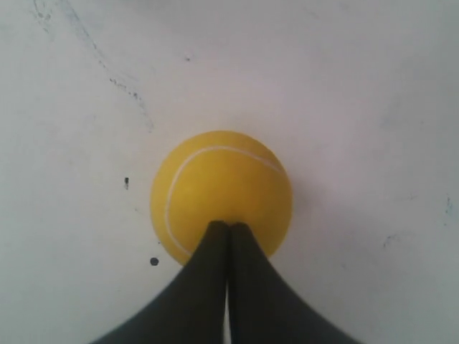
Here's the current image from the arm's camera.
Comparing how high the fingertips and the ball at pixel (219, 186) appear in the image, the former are lower.
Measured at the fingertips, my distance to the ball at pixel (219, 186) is 2.2 centimeters.
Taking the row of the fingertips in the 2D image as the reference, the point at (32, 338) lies below it.
